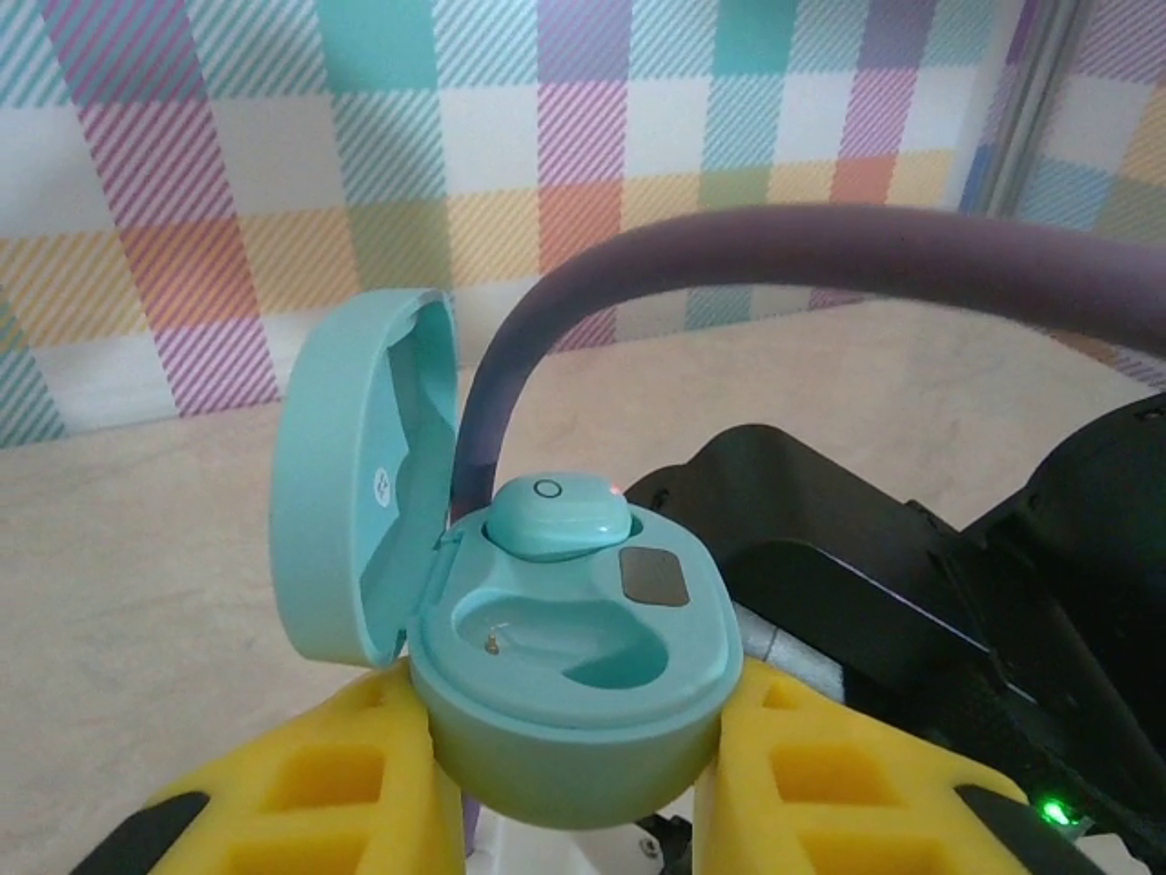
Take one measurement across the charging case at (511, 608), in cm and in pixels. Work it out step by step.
Actual size ≈ 5.5 cm
Edge pixels: (287, 392), (691, 782)
Size in pixels = √((691 - 287)² + (782 - 392)²) = 562 px
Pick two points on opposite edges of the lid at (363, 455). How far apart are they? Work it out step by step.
Actual size ≈ 3.8 cm
Edge pixels: (345, 661), (378, 291)
Size in pixels = √((378 - 345)² + (661 - 291)²) = 371 px
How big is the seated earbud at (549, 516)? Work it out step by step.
Actual size ≈ 2.0 cm
Edge pixels: (487, 516), (631, 516)
Size in pixels = 631 - 487 = 144 px
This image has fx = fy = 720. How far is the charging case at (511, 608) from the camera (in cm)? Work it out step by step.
Depth = focal length × actual size / size in pixels = 720 × 5.5 / 562 = 7.0 cm
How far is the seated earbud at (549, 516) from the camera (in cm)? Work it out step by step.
Depth = focal length × actual size / size in pixels = 720 × 2.0 / 144 = 10.0 cm
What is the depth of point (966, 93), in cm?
81.1
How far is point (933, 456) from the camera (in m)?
0.611
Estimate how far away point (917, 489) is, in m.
0.571
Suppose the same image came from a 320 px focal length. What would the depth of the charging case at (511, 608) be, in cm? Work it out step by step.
Depth = focal length × actual size / size in pixels = 320 × 5.5 / 562 = 3.1 cm
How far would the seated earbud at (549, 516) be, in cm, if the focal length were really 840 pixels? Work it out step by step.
Depth = focal length × actual size / size in pixels = 840 × 2.0 / 144 = 11.7 cm
